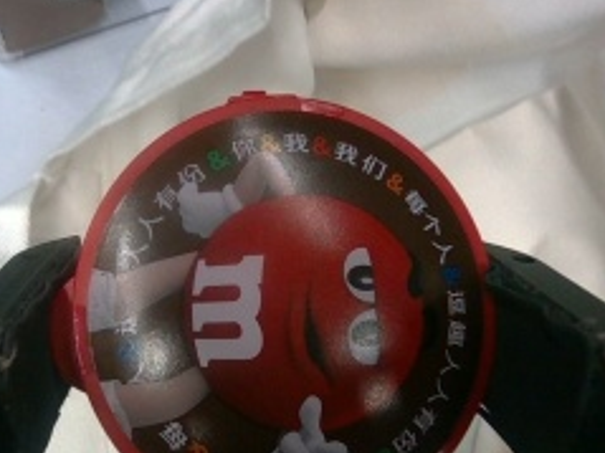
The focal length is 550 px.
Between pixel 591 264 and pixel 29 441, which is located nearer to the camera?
pixel 29 441

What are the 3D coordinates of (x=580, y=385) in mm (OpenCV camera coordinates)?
(34, 20, 74)

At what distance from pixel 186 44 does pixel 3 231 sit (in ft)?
0.253

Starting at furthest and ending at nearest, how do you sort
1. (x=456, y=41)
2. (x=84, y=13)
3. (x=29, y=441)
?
(x=84, y=13)
(x=456, y=41)
(x=29, y=441)

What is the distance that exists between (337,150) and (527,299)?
35mm

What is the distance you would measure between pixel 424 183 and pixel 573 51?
0.158m

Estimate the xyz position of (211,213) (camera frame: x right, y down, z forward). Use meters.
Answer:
(-0.014, -0.002, 0.083)

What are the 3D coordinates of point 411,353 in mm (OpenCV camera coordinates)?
(17, 20, 89)

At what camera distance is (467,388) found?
90 mm

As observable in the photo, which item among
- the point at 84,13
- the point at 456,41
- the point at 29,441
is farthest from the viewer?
the point at 84,13

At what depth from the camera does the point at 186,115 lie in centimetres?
18.5

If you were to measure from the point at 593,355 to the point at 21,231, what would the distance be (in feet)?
0.450

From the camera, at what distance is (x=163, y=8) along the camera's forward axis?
10.29 inches

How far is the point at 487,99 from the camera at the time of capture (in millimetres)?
249

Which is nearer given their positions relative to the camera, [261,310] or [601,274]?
[261,310]

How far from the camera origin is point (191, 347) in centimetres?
8.1

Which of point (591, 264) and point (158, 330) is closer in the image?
point (158, 330)

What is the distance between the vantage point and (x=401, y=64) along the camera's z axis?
0.682 feet

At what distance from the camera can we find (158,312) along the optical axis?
0.080 meters

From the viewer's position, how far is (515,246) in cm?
26.0

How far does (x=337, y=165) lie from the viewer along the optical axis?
0.087 meters

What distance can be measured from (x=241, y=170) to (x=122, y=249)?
2.2cm

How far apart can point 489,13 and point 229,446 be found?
17.2 cm
